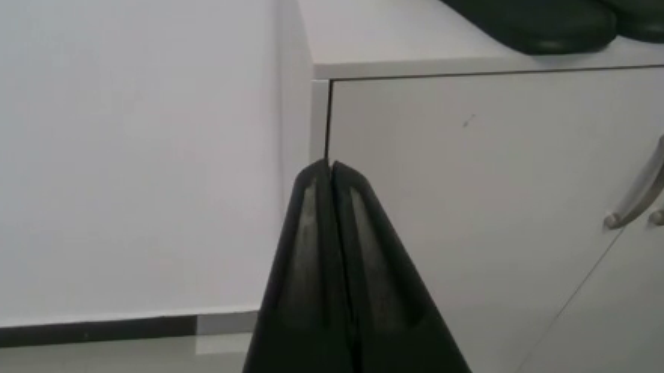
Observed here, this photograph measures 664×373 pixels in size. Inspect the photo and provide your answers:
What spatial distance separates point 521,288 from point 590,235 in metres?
0.07

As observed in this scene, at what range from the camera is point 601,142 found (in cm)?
30.9

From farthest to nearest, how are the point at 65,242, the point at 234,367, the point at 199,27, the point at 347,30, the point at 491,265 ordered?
the point at 234,367
the point at 65,242
the point at 199,27
the point at 491,265
the point at 347,30

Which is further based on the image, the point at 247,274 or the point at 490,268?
the point at 247,274

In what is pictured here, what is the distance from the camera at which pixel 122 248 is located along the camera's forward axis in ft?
2.24

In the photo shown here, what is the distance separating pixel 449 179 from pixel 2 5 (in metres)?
0.44

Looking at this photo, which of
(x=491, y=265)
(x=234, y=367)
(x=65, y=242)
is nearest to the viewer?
(x=491, y=265)

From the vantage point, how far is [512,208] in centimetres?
33.8

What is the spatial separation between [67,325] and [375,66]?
0.77 meters

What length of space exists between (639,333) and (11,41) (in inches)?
27.21

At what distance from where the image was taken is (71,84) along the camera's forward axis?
1.649 feet

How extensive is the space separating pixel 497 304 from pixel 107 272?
0.56 metres

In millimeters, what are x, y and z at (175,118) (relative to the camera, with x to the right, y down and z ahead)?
(-179, -78, 548)

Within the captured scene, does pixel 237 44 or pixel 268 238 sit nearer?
pixel 237 44

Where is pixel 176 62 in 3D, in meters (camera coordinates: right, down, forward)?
(-0.163, -0.130, 0.505)

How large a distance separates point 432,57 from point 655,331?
0.44 metres

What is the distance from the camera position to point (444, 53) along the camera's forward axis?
249 mm

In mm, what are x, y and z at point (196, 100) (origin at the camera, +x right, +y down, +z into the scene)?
(-151, -96, 537)

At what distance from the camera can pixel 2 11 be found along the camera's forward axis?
44.3 cm

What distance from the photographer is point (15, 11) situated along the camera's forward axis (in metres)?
0.45

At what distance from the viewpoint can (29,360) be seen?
791mm

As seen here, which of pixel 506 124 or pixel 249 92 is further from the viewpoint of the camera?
pixel 249 92

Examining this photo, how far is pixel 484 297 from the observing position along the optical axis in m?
0.42
